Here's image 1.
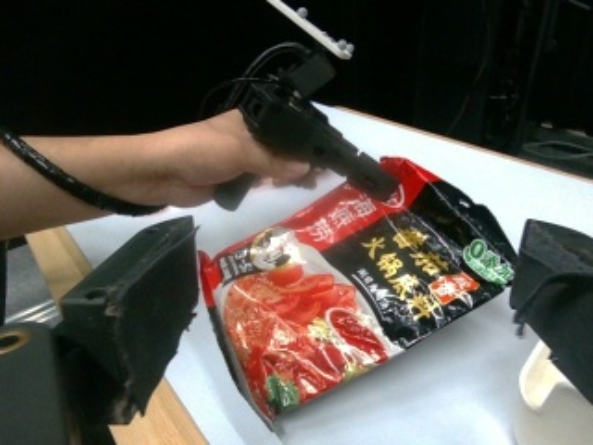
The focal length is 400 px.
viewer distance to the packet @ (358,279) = 291 mm.
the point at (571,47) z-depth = 1845 mm.
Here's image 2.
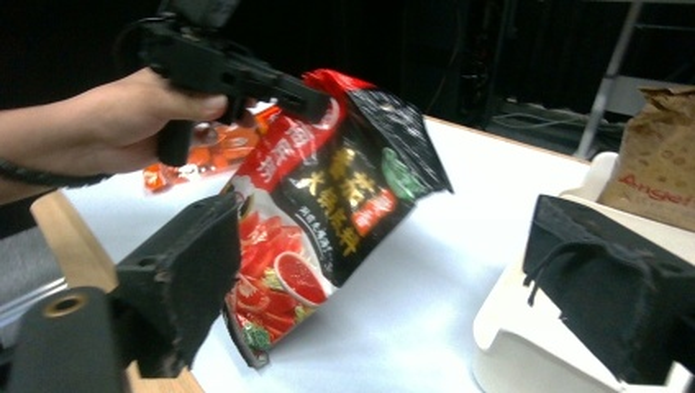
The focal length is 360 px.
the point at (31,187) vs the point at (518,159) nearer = The point at (31,187).
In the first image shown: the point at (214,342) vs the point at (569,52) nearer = The point at (214,342).
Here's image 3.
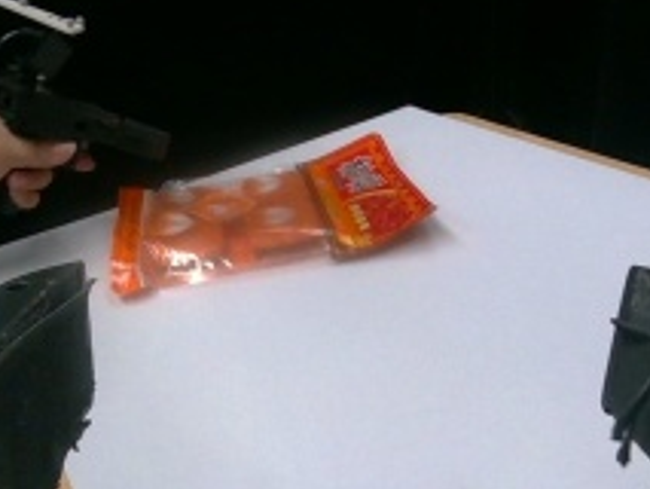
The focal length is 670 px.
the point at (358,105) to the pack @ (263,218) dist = 1089 mm.
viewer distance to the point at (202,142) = 1375 mm.
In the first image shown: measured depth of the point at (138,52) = 1182 mm.
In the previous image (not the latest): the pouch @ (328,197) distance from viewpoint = 257 mm.
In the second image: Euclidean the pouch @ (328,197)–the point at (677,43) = 1943 mm.
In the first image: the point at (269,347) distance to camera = 267 mm.
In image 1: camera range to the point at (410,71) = 1521 mm.
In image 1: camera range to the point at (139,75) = 1208 mm.
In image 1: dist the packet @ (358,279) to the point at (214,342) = 128 mm.
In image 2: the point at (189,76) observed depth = 244 mm.
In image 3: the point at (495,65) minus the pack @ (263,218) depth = 1115 mm.
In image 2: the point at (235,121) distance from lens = 287 mm.
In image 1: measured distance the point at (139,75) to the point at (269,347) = 1163 mm.
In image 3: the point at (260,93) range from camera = 1412 mm.
